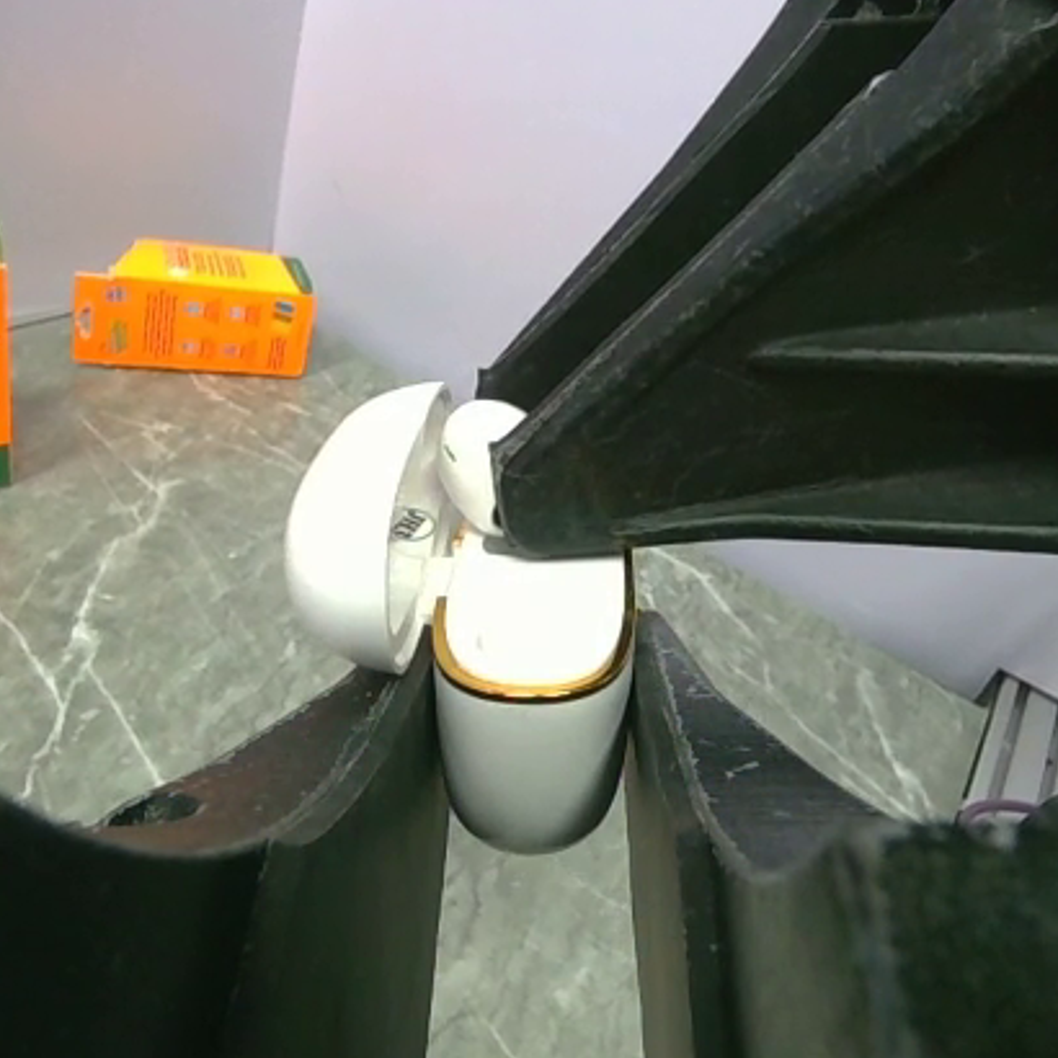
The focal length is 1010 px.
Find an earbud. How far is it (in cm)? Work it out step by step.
Pixel: (478, 424)
Endpoints: (464, 513), (487, 402)
Size in the image = sqrt((487 - 464)^2 + (513 - 402)^2) = 113 px
Physical size: about 1.5 cm
Distance = focal length * physical size / size in the image = 1010 * 1.5 / 113 = 13.4 cm
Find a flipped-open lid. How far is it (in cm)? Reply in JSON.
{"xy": [370, 522], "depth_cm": 10.5}
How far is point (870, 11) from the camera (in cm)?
11.7
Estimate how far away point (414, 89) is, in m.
0.783
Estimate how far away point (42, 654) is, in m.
0.500
